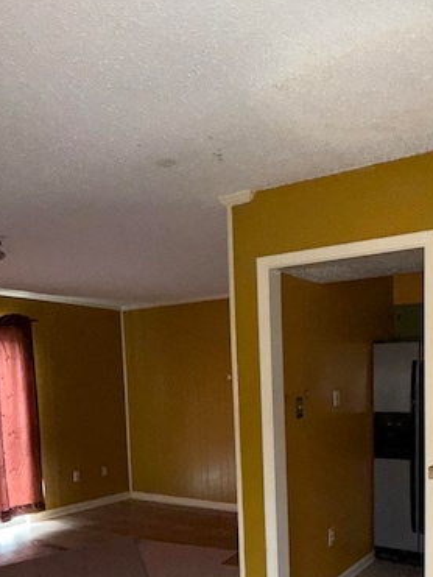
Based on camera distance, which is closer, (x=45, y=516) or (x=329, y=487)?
(x=329, y=487)

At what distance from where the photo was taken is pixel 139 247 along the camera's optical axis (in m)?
4.18

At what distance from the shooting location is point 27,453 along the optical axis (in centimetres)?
596

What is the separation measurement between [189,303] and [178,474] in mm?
2093

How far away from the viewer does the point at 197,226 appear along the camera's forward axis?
11.9 feet

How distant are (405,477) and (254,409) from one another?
1.72 meters

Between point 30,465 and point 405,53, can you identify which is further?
point 30,465

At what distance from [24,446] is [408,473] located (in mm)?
4172

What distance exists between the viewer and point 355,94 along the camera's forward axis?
1.99 metres

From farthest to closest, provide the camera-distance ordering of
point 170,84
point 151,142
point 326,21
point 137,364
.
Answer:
1. point 137,364
2. point 151,142
3. point 170,84
4. point 326,21

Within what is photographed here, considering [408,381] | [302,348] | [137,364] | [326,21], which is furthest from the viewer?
[137,364]

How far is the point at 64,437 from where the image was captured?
6.40 metres

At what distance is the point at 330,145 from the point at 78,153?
3.46 ft

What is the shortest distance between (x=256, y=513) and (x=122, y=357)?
4.79 m

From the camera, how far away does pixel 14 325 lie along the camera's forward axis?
6106 mm

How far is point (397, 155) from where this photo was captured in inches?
96.2

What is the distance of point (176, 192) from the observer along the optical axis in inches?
120

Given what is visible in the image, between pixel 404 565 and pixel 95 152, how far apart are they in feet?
11.1

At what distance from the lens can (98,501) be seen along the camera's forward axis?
6599mm

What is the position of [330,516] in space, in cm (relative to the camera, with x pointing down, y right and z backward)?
(152, 75, -327)

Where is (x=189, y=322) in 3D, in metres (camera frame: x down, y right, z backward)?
(0.48, -0.28, -6.62)

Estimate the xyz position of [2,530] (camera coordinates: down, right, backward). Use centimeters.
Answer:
(258, -223, -562)
